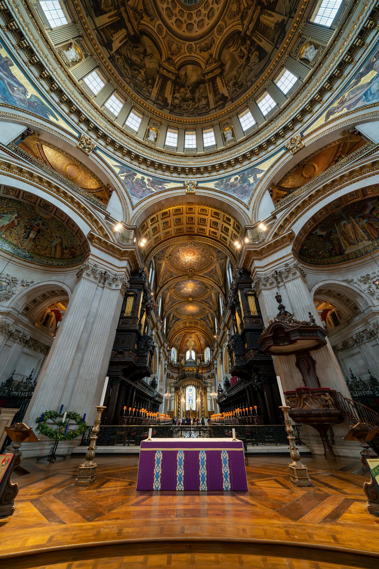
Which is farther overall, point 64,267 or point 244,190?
point 244,190

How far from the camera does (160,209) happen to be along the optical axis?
55.4ft

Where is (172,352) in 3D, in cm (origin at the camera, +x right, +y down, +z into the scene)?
(-328, 1294, 4028)

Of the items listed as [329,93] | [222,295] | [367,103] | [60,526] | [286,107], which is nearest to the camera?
[60,526]

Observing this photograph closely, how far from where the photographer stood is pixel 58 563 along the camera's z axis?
6.13 feet

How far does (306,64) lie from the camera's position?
1518cm

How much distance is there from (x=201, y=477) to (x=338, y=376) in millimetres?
7016

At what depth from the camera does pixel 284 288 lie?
36.7 ft

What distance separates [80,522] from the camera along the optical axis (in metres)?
2.43

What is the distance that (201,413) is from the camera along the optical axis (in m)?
36.8

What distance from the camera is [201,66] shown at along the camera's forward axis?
22.2 m

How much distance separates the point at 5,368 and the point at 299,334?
587 inches

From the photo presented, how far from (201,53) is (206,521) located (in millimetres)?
32794

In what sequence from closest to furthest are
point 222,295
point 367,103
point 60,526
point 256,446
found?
point 60,526 → point 256,446 → point 367,103 → point 222,295

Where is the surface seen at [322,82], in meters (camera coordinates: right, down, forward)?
(8.35, -12.69, 13.31)

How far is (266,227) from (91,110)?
15285 millimetres

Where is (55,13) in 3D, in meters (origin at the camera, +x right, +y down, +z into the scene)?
(-8.92, -18.01, 14.10)

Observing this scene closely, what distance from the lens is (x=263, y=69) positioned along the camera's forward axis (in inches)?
728

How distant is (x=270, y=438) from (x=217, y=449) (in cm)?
587

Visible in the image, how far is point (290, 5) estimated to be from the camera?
15.9 m

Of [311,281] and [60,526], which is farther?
[311,281]

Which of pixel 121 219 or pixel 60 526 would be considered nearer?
pixel 60 526

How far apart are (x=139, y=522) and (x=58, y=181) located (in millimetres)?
13393
